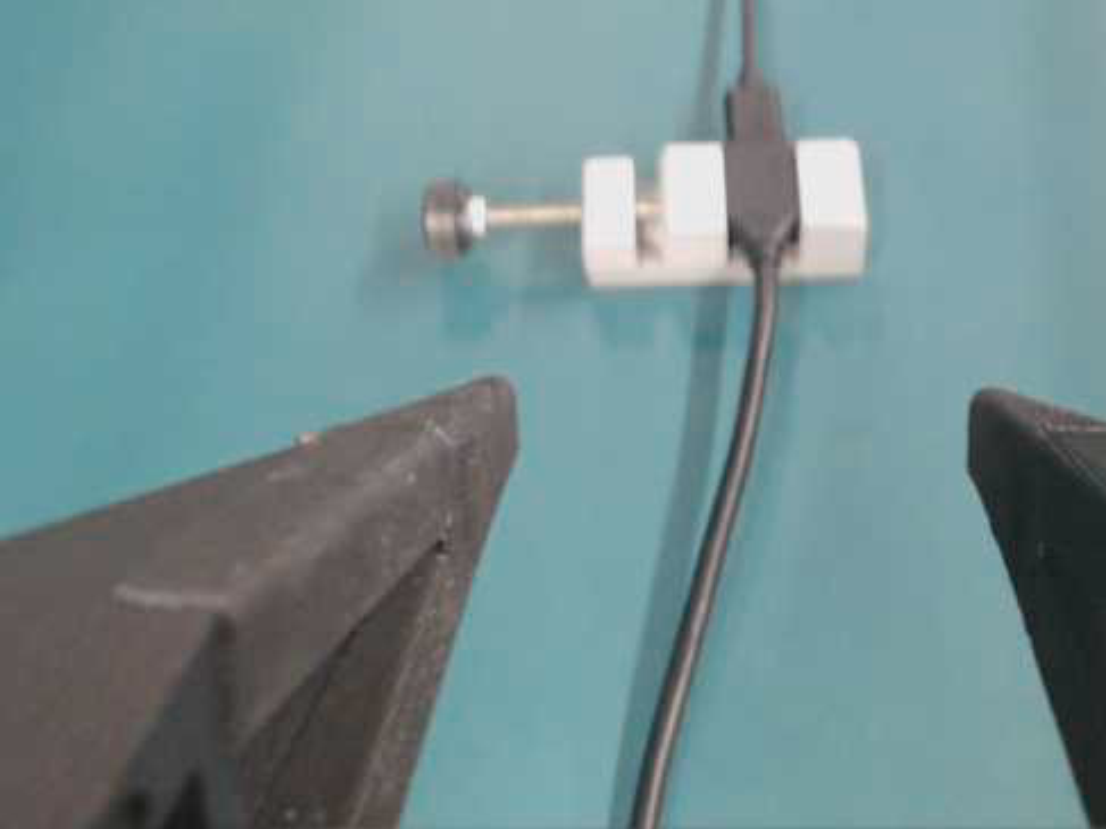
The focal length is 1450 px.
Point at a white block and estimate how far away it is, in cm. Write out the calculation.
Position in the image: (607, 180)
Edges: (609, 157), (609, 282)
Apparent span = 282 - 157 = 125 px
True span ≈ 3.0 cm
Distance from the camera = focal length · true span / apparent span = 1450 · 3.0 / 125 = 34.8 cm
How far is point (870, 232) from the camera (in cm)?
35.5
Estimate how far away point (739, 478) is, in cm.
30.5
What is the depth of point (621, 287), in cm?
34.7
